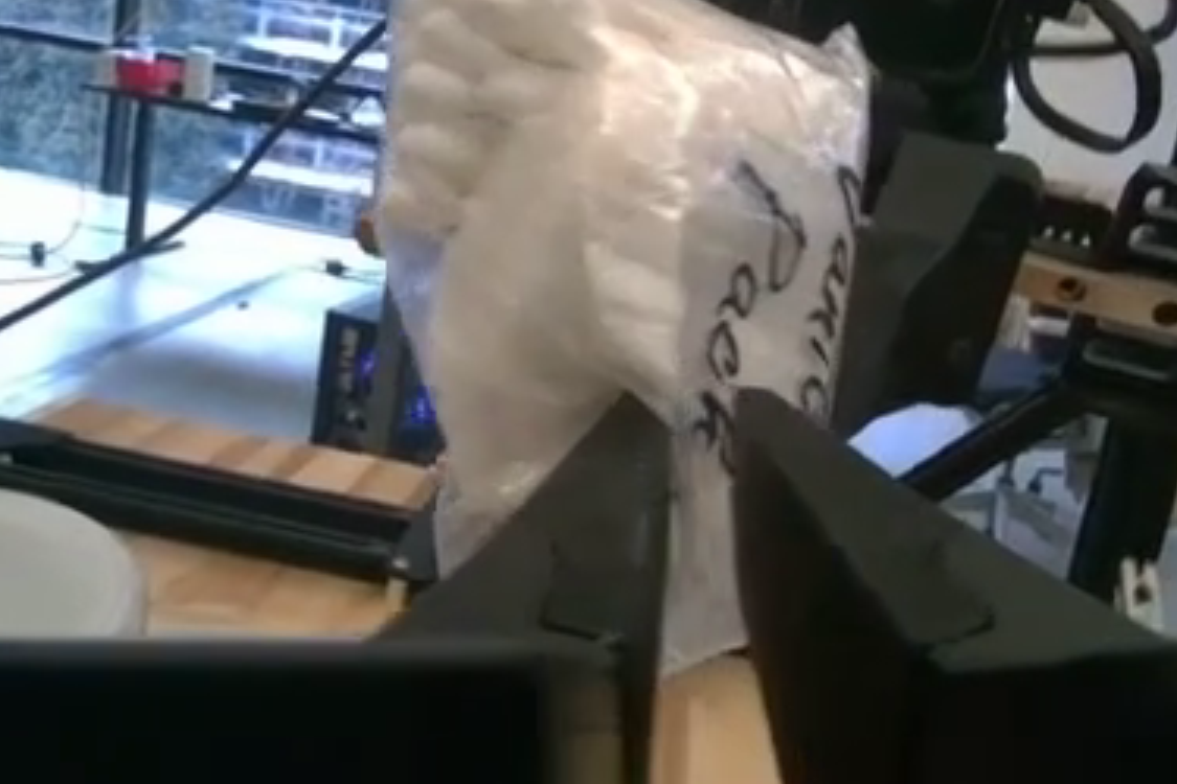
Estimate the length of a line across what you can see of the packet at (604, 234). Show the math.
True span ≈ 5.8 cm
Edge pixels: (378, 236), (855, 232)
Span in the image = √((855 - 378)² + (236 - 232)²) = 477 px
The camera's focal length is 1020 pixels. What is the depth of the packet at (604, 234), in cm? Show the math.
Distance = focal length × true span / span in the image = 1020 × 5.8 / 477 = 12.4 cm
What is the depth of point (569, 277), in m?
0.11
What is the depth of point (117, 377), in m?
3.20
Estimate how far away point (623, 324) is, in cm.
11.3
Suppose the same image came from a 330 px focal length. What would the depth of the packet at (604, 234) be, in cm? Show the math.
Distance = focal length × true span / span in the image = 330 × 5.8 / 477 = 4.0 cm
